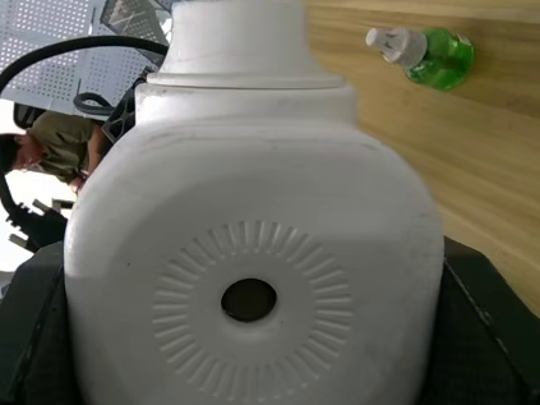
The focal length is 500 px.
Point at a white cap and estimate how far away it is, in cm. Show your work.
Position in the image: (404, 45)
Edges: (396, 28), (396, 64)
Apparent size = 64 - 28 = 36 px
Physical size ≈ 2.6 cm
Depth = focal length * physical size / apparent size = 500 * 2.6 / 36 = 36.1 cm
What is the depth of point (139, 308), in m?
0.07
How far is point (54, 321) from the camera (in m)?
0.07
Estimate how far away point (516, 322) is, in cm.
6.3
